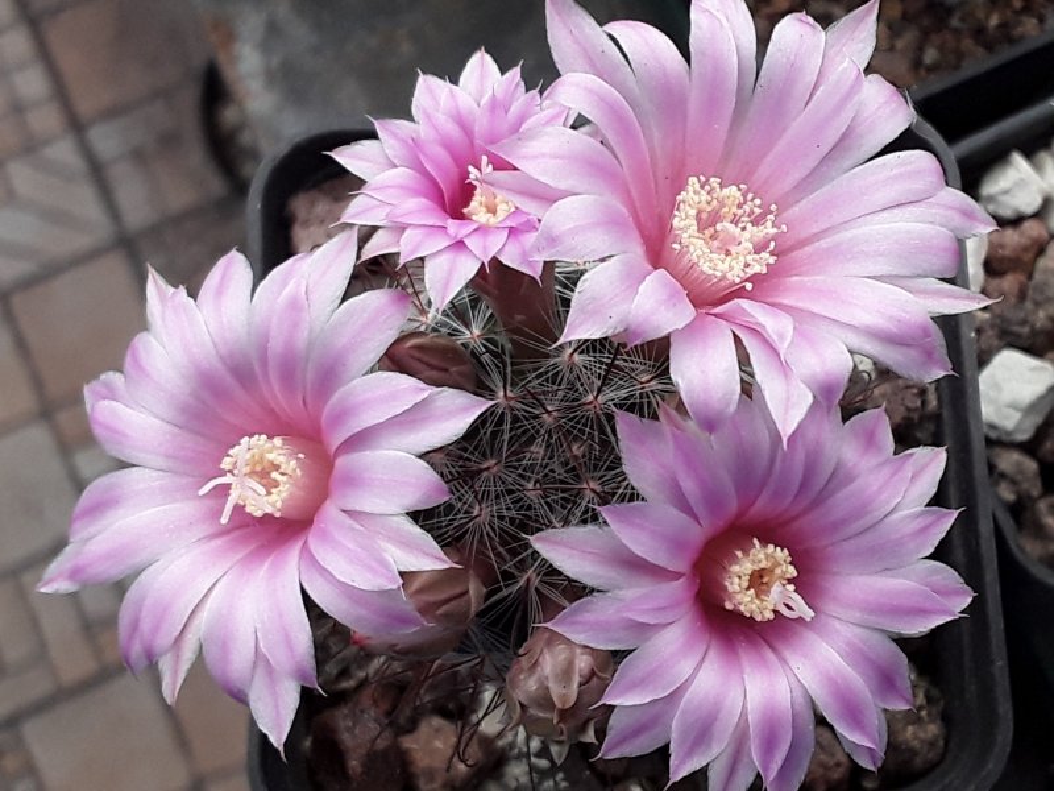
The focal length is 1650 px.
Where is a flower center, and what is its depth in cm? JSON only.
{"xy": [273, 477], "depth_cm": 16.0}
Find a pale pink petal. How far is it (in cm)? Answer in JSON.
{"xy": [658, 99], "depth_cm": 15.8}
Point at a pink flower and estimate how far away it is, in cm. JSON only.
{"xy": [258, 475], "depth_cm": 16.0}
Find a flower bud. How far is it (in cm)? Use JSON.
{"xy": [436, 609], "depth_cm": 16.0}
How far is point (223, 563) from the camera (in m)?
0.156
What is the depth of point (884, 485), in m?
0.158
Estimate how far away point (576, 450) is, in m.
0.174
